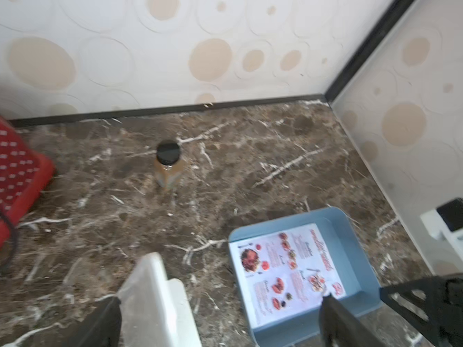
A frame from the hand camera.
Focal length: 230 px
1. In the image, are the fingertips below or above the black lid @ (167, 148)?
The fingertips appear below the black lid @ (167, 148) in the image.
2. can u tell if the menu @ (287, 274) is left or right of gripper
From what I can see, right.
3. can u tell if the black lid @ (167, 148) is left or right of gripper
From what I can see, left.
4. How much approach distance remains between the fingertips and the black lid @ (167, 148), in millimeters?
Approximately 314mm.
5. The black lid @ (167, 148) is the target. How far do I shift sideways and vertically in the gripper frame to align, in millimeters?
Go 88mm to the left and 48mm down.
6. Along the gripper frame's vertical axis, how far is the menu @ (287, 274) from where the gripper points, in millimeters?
Move the gripper 268mm down.
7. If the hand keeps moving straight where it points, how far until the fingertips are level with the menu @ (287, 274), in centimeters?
It's 25.8cm.
